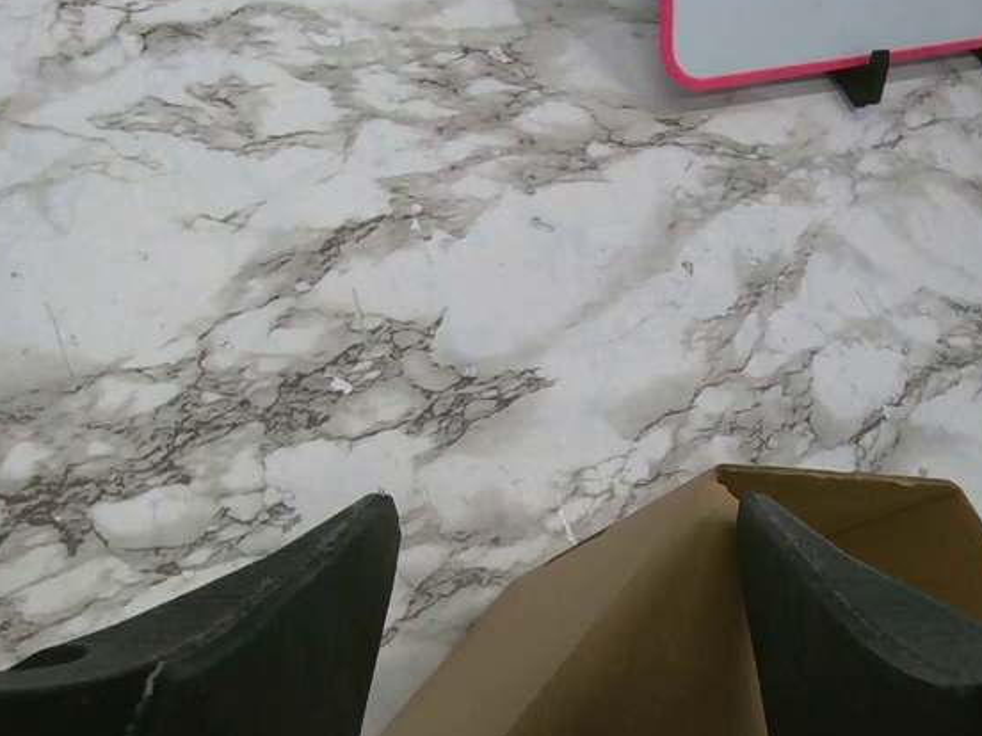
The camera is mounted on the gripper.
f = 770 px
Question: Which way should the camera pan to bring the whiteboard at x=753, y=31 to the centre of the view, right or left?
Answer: right

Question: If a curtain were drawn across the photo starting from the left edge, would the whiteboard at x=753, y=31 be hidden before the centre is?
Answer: no

